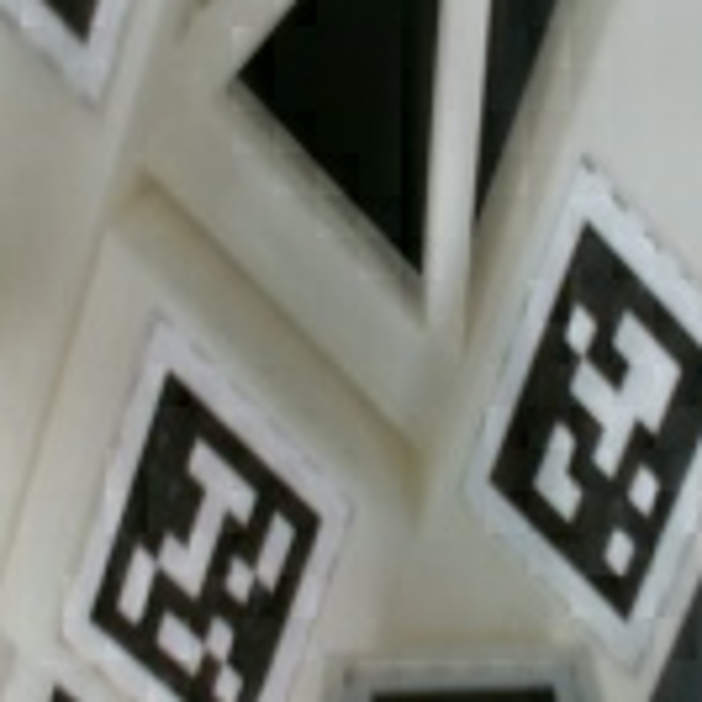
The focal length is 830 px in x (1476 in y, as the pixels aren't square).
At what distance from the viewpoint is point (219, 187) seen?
0.316ft

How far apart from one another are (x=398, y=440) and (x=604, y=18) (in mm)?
35

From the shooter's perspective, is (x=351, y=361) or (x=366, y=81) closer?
(x=351, y=361)

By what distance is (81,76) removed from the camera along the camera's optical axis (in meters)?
0.09

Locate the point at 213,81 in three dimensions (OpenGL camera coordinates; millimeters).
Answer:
(-15, 17, -95)

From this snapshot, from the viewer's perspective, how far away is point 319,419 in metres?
0.09

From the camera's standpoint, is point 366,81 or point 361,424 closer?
point 361,424

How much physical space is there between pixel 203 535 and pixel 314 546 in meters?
0.01

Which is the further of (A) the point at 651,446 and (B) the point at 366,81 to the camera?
(B) the point at 366,81

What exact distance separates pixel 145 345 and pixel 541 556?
46 millimetres

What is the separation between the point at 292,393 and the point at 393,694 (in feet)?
0.08

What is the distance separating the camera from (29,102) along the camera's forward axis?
88 millimetres

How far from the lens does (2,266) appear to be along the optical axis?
90 mm

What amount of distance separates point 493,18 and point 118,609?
0.12m

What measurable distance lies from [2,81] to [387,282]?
0.04 m

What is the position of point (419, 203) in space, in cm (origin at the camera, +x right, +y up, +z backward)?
(1.6, 1.9, -19.0)

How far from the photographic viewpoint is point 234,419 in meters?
0.09

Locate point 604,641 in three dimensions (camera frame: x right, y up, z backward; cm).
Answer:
(2.9, -1.9, -9.4)

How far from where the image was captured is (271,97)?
0.617ft

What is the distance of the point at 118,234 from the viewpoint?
0.296 feet

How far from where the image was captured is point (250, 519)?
0.09 m
